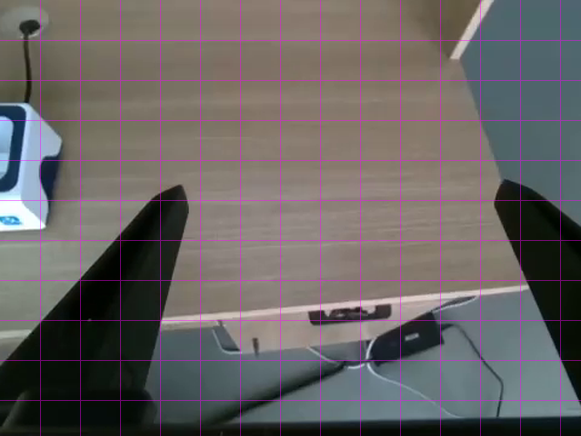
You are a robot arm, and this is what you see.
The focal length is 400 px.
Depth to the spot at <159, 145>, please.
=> ~43.1 cm
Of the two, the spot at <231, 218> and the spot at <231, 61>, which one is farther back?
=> the spot at <231, 61>
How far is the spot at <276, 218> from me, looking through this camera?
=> ~41.3 cm
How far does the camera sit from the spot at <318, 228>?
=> ~41.3 cm
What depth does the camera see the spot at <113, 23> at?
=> ~48.4 cm
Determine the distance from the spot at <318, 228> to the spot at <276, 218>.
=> ~4.5 cm
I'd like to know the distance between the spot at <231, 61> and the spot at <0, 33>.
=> ~26.1 cm
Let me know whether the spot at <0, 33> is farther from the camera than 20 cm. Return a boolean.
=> true
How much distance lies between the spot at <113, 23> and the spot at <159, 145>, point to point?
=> ~18.2 cm
